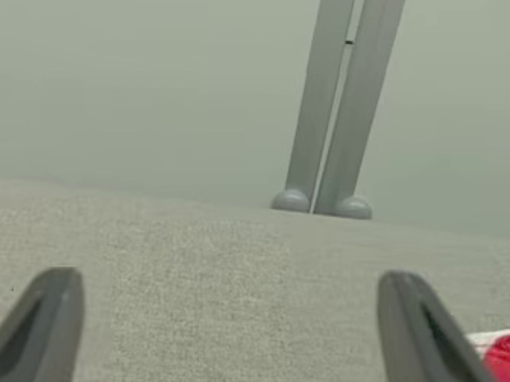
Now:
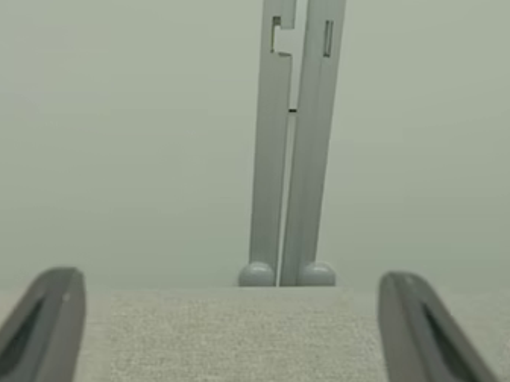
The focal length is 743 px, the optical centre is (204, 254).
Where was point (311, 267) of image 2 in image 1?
[348, 201]
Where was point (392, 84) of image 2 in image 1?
[464, 15]
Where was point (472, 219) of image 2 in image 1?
out of view
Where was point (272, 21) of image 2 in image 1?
out of view
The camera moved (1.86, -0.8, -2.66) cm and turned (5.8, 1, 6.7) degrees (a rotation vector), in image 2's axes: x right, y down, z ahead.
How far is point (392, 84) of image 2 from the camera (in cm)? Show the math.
In image 1: (464, 15)
Lens distortion: small
Without the rotation = (464, 15) rotated by (-5.8, -1, -6.7) degrees = (418, 70)
Parallax in x = 418 - 392 = 26 px
Pixels from centre = 418 - 204 = 214 px
Depth = (focal length * move right - pixels from centre * move ahead) / parallax = (743 * 1.86 - 214 * (-2.66)) / 26 = (1381.98 - (-569.24)) / 26 = 1951.22 / 26 = 75.0 cm
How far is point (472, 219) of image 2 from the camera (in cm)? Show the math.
In image 1: out of view, so can't triangulate
Estimated depth ~ 81.5 cm
